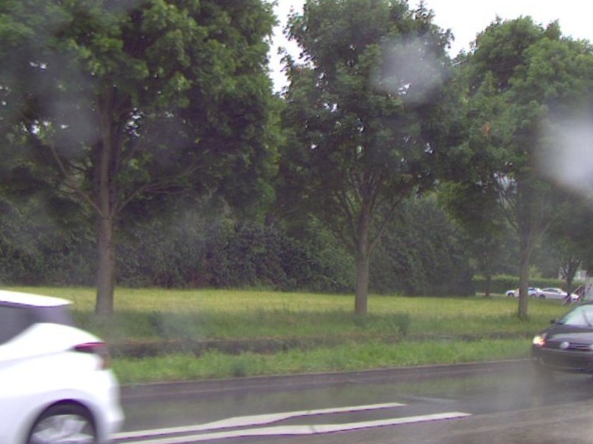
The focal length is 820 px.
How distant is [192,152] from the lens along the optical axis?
2364 centimetres

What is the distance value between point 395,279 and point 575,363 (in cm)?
6392

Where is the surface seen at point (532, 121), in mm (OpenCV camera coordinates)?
(8019, -3286, 29935)

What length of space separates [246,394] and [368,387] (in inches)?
135

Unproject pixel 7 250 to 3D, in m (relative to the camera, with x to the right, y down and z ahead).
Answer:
(-17.25, 1.60, 46.95)

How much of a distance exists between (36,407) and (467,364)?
12.8 metres

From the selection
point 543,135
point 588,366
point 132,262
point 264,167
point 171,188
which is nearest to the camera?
point 588,366

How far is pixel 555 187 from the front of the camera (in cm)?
3626

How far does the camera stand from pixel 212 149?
20.5 meters

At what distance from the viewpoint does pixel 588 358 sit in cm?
1623

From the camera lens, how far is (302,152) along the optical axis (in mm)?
22992

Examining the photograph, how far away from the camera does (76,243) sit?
168ft

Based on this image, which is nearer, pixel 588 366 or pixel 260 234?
pixel 588 366

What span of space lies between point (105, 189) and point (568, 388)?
10832mm

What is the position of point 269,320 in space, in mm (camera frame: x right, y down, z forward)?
(-805, 2679, 23206)

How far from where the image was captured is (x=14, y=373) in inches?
223

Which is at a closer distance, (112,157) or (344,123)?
(112,157)

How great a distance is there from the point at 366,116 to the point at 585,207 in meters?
15.3

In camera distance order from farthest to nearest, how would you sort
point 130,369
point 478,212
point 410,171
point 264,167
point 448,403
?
1. point 478,212
2. point 410,171
3. point 264,167
4. point 448,403
5. point 130,369

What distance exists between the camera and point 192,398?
670 centimetres

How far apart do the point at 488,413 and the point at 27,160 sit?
16.7 m

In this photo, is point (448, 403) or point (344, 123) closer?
point (448, 403)

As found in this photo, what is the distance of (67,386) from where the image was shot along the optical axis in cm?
594
